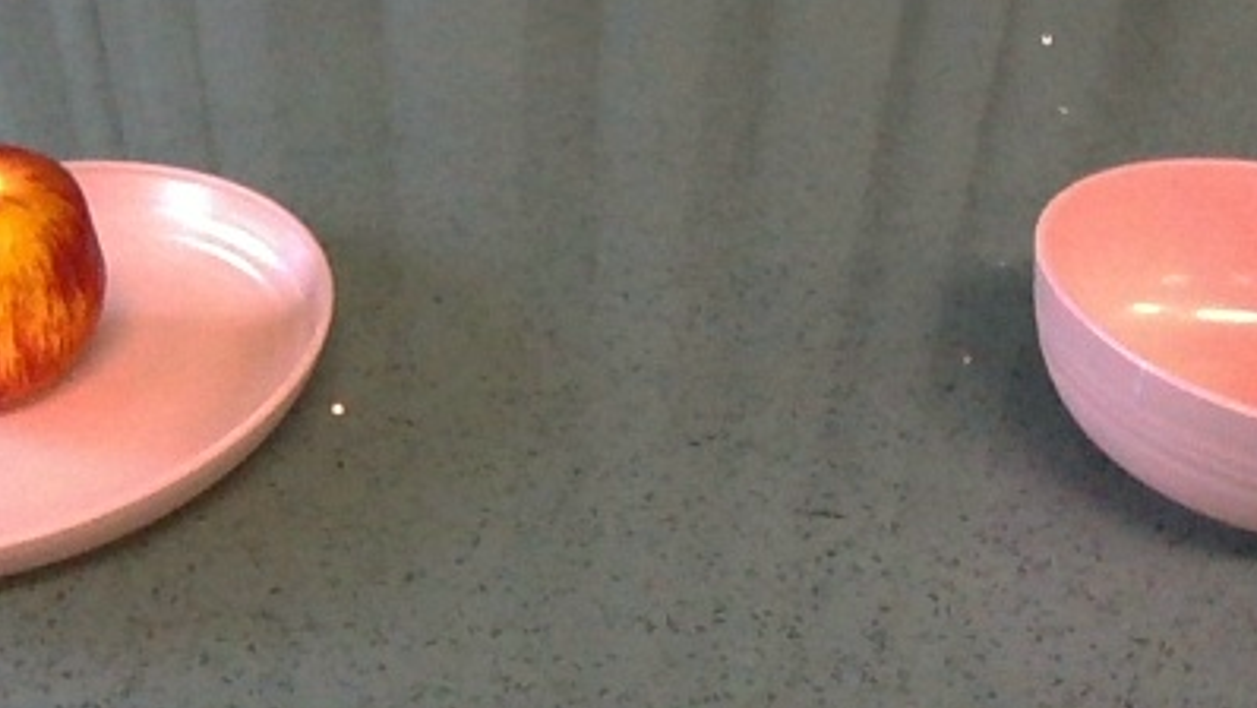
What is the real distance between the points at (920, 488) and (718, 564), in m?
0.065
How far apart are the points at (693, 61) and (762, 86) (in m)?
0.039
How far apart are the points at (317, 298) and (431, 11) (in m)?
0.317
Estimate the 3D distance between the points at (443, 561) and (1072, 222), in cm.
19.7
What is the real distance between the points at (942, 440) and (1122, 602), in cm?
6.6
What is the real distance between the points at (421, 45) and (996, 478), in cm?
36.7
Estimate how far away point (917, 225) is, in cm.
45.4
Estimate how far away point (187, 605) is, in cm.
29.9
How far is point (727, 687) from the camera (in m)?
0.279
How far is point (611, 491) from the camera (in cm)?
33.4
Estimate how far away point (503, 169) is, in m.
0.489
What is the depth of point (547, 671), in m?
0.283
